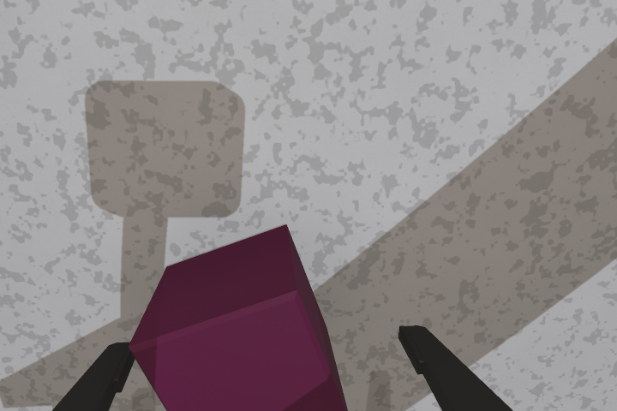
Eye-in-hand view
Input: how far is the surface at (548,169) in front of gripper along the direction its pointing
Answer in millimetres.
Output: around 20 mm
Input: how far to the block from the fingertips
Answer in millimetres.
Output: around 36 mm
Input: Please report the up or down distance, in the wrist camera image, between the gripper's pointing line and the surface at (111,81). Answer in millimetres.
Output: 84 mm up
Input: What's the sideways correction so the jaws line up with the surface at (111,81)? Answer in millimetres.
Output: 50 mm left
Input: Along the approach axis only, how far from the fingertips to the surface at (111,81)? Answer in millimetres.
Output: around 23 mm
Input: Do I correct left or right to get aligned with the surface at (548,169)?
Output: right
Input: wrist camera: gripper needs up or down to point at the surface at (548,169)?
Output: up
